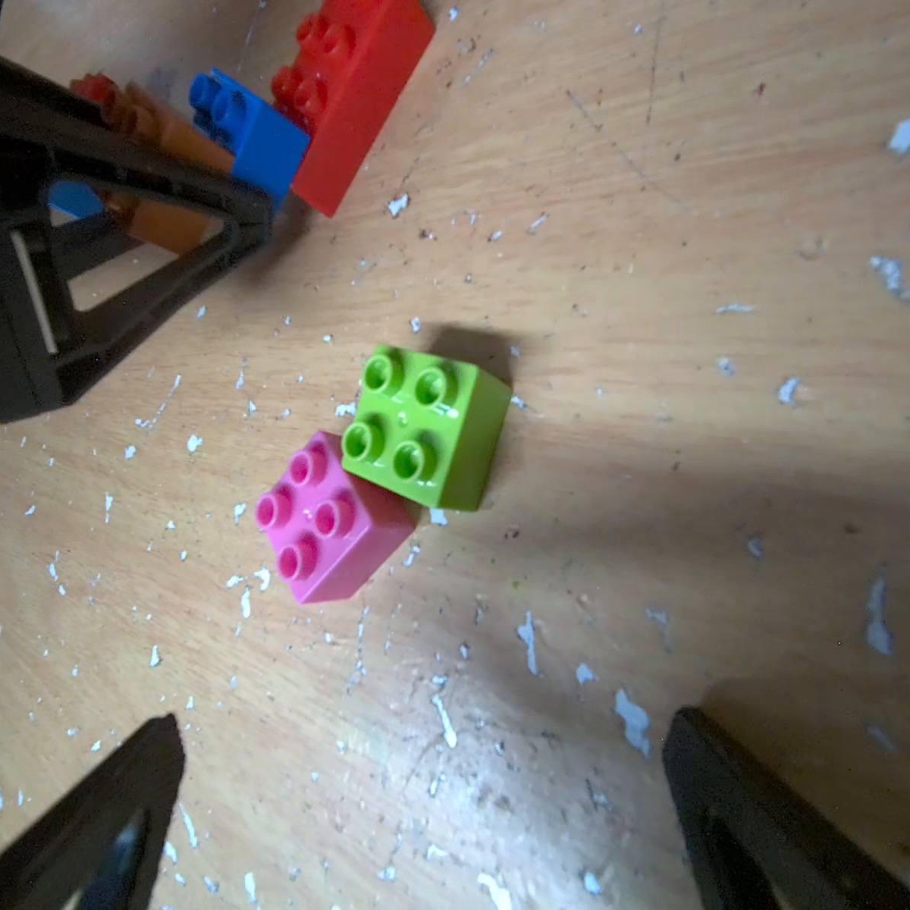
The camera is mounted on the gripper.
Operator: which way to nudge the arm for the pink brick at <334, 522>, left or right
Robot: Left
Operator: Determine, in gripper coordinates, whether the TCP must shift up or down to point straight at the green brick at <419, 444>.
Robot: Up
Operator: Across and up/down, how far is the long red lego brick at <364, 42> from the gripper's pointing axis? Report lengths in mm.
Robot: Left 15 mm / up 121 mm
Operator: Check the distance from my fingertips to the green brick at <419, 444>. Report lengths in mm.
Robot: Approx. 55 mm
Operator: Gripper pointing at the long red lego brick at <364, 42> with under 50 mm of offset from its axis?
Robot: No
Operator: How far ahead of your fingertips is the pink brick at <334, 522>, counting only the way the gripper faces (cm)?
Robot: Approx. 4.4 cm
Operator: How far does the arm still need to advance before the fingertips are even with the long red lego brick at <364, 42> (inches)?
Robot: Approx. 4.7 in
